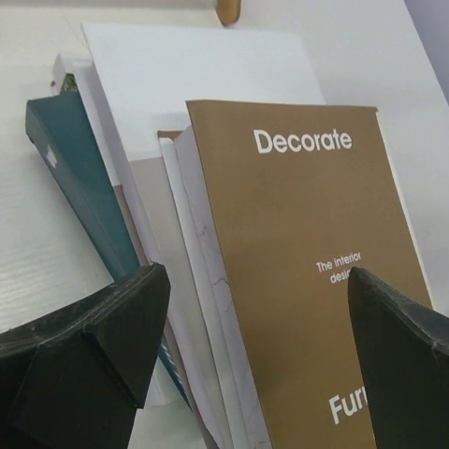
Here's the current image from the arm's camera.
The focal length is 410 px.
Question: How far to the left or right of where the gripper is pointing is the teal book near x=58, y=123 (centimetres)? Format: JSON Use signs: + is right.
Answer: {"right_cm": -12.7}

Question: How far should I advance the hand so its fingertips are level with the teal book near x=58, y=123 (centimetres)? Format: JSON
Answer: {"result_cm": 12.5}

